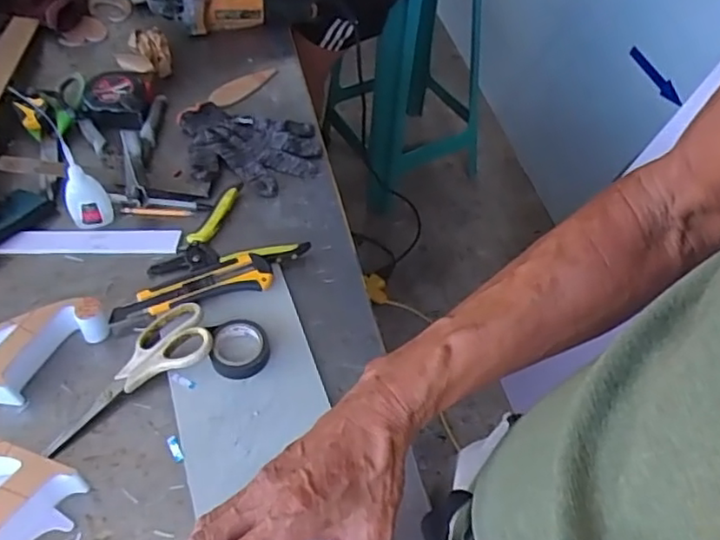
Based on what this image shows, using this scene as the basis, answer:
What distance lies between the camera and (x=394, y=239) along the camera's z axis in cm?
172.1

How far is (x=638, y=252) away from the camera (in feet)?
1.30

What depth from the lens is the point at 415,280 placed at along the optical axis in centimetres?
159.5

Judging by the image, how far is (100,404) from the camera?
57.0 cm

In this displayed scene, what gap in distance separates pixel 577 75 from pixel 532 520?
5.594 feet

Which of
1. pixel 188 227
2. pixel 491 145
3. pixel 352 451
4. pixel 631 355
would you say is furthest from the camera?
pixel 491 145

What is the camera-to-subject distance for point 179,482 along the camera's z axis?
0.54 metres

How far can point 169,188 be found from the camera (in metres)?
0.76

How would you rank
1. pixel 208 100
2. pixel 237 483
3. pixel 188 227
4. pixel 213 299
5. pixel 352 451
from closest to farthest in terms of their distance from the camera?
pixel 352 451 < pixel 237 483 < pixel 213 299 < pixel 188 227 < pixel 208 100

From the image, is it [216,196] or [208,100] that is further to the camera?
[208,100]

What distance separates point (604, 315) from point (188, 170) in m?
0.55

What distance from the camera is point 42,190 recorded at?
77.0 cm

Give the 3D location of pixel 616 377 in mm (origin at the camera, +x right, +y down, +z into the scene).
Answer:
(126, 53, 310)

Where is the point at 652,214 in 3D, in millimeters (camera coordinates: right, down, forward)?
(182, -35, 393)

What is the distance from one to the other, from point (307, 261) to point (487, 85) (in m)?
1.30

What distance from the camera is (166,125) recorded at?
0.83 m

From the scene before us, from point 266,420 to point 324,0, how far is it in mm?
731

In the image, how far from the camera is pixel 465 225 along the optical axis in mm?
1790

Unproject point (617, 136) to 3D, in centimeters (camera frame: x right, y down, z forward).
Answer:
(74.8, -38.7, 182.6)

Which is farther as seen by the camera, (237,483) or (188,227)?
(188,227)

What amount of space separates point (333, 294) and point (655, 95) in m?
1.48

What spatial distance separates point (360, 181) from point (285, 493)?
1.60m

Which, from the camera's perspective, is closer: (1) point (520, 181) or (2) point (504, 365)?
(2) point (504, 365)
